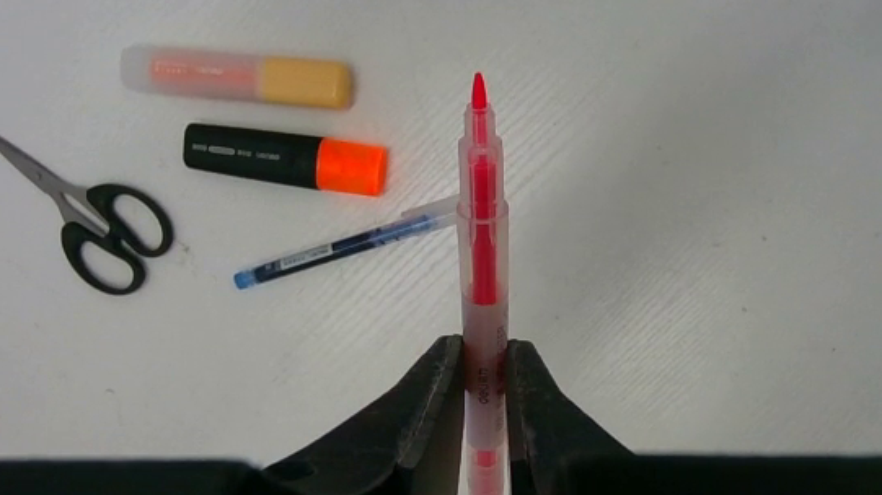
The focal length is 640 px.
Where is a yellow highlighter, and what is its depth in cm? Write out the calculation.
Pixel: (163, 70)
Edges: (120, 66), (351, 86)
Size in the image = sqrt((351 - 120)**2 + (86 - 66)**2) = 232 px
Physical size ~ 12.3 cm
Distance from the camera = focal length * physical size / size in the image = 640 * 12.3 / 232 = 33.9 cm
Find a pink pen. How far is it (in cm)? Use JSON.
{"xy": [481, 225], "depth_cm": 12.0}
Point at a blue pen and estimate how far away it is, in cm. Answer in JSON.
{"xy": [431, 217], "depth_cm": 34.1}
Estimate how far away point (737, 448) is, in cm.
35.6
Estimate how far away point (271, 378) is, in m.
0.357
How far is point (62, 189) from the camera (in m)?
0.342
